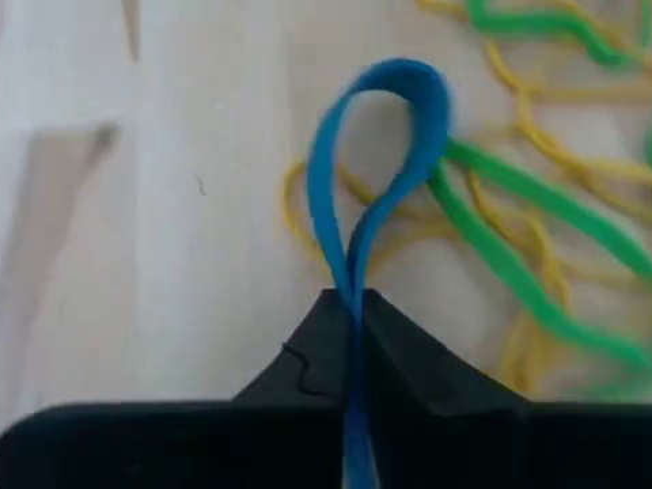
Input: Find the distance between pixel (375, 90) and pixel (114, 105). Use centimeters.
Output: 7.4 centimeters
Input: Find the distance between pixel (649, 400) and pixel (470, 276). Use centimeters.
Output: 4.8 centimeters
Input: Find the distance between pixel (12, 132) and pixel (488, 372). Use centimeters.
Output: 14.5 centimeters
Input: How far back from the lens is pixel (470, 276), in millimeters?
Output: 111 millimeters
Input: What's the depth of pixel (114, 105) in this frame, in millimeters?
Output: 125 millimeters
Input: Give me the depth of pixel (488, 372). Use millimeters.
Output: 106 millimeters
